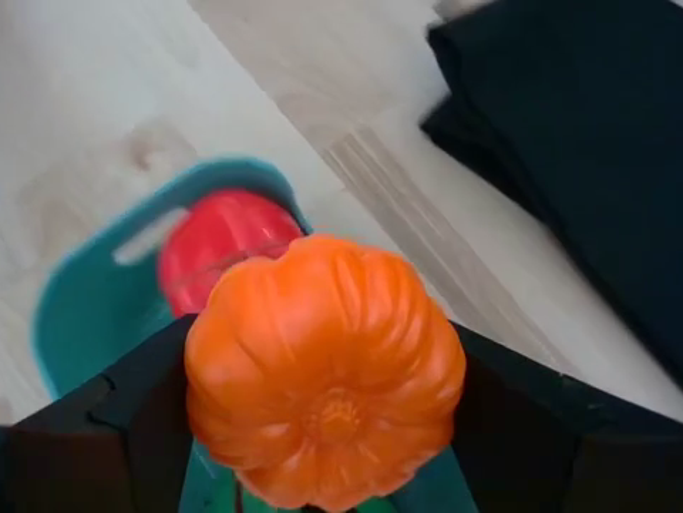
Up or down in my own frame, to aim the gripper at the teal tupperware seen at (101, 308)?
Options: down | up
down
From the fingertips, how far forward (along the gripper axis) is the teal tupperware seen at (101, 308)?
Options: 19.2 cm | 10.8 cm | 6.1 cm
6.1 cm
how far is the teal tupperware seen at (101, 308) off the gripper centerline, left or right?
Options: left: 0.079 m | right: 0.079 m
left: 0.079 m
